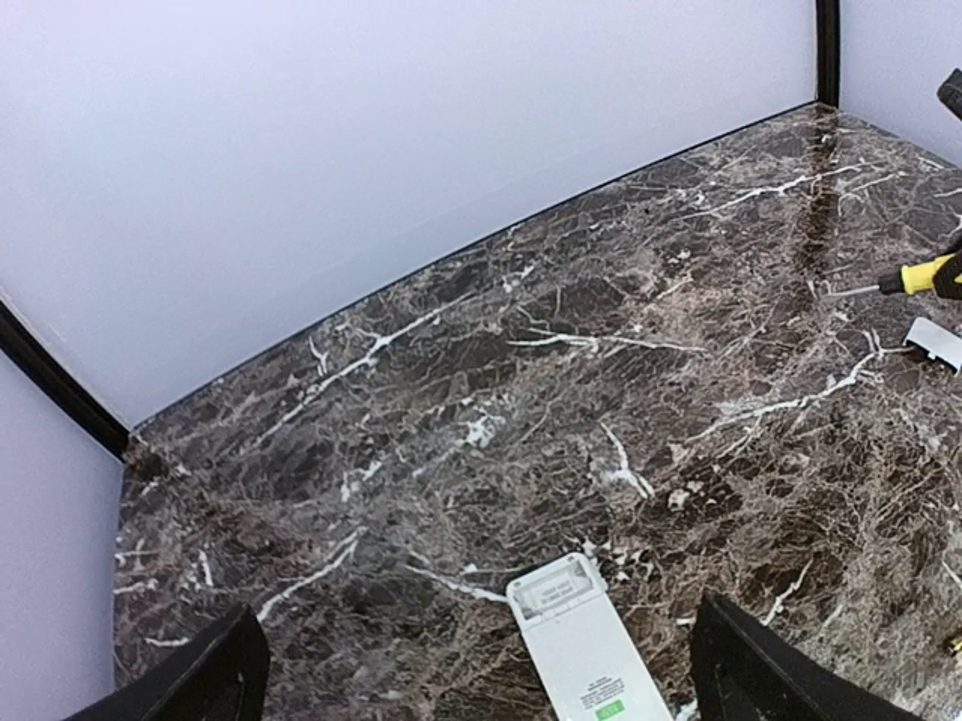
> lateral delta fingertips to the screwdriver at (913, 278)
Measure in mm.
280 millimeters right.
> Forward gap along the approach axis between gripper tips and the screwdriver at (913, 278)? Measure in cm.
Approx. 18.1 centimeters.
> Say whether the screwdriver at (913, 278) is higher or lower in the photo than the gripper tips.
Higher.
